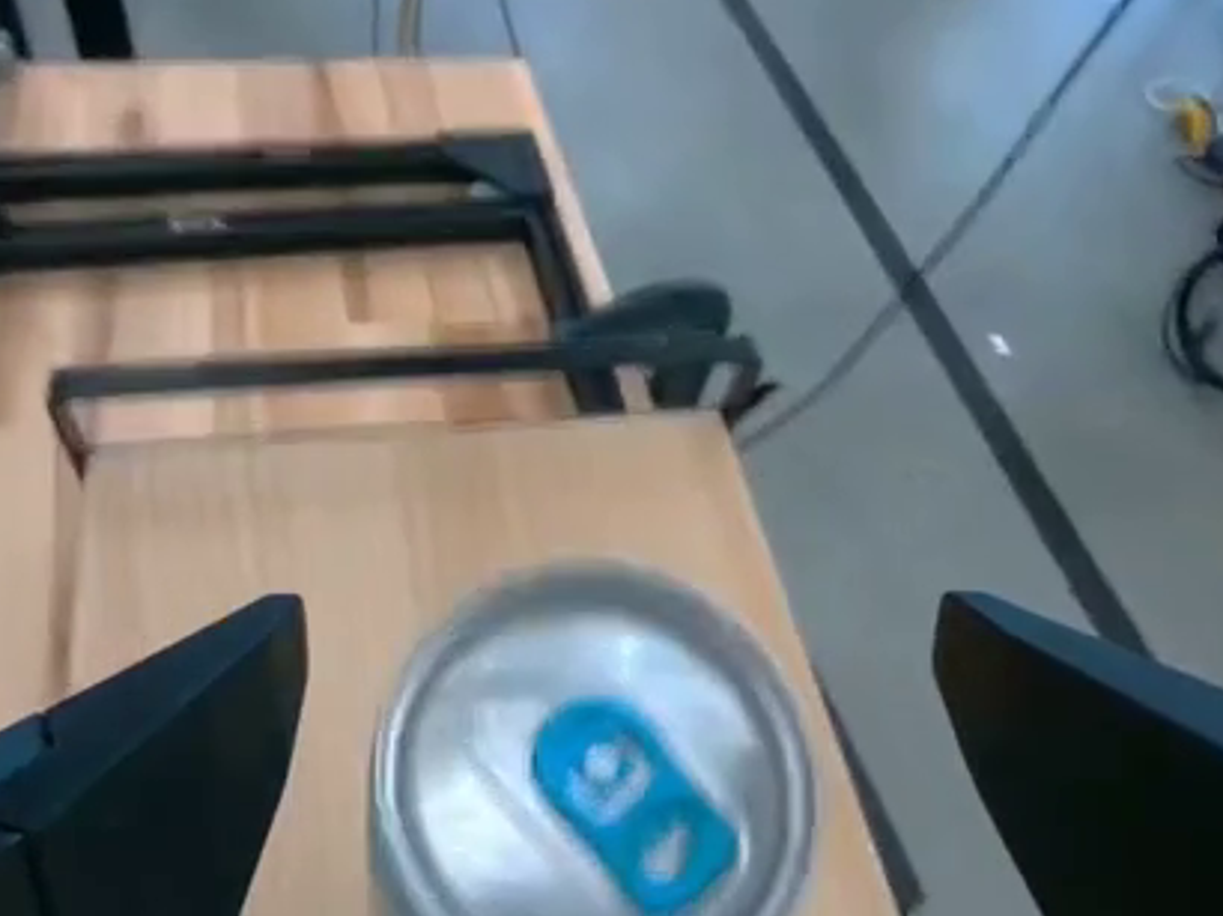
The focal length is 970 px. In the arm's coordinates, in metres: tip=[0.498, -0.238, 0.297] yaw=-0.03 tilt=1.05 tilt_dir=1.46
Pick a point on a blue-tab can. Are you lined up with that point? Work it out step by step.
Blue-tab can: pixel (592, 783)
Spot straight below the gripper: (607, 685)
Offset right in the picture ≈ -0.003 m
Offset up in the picture ≈ -0.013 m
Picture right, in the arm's axes = (cos(yaw), sin(yaw)) = (cos(-0.03), sin(-0.03)) = (1.000, -0.030)
Picture up, in the arm's axes = (-sin(yaw), cos(yaw)) = (0.030, 1.000)
Move = offset right × picture right + offset up × picture up = -0.003 × (1.000, -0.030) + (-0.013) × (0.030, 1.000) = (-0.003, -0.013) m
Target = tip + move = (0.498, -0.238) + (-0.003, -0.013) = (0.495, -0.251) m
Length of the move = √((-0.003)² + (-0.013)²) = 0.013 m
Lined up (within 0.02 m)? 0.013 < 0.02, so yes
